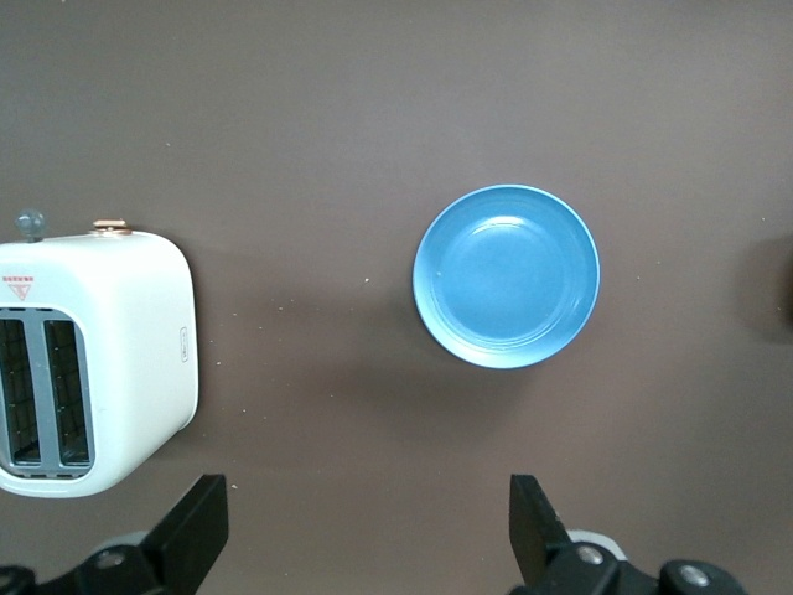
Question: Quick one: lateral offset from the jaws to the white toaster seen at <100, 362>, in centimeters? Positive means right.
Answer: -23.5

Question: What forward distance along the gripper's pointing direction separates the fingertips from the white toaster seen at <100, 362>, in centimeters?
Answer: 22.4

